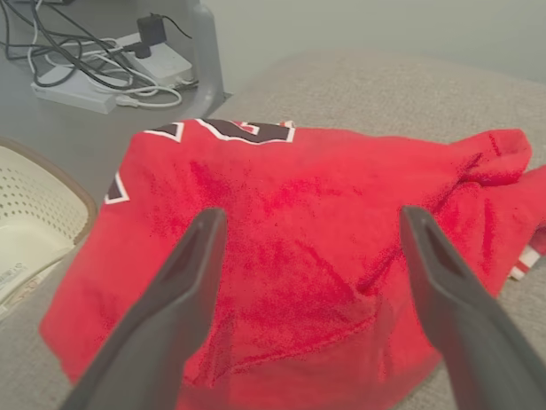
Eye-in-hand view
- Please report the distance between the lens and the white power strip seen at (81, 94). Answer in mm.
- 979 mm.
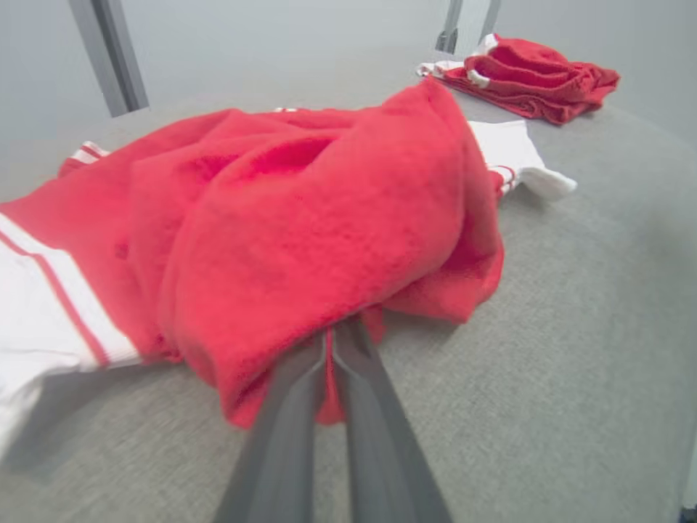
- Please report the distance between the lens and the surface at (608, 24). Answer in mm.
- 845 mm.
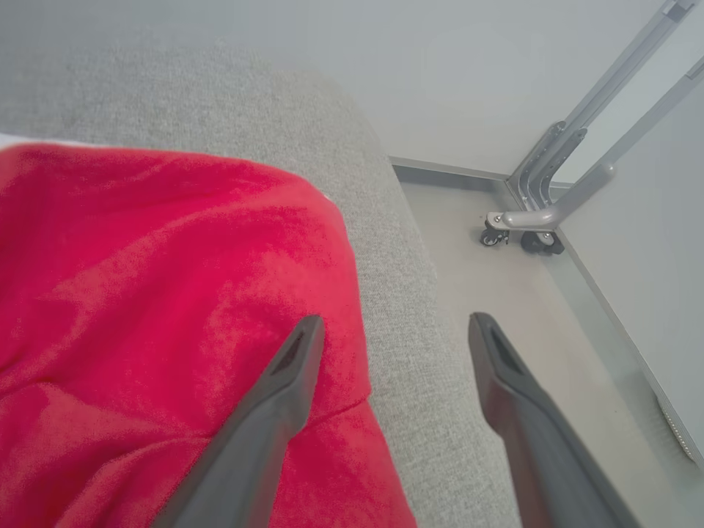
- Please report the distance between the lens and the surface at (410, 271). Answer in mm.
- 179 mm.
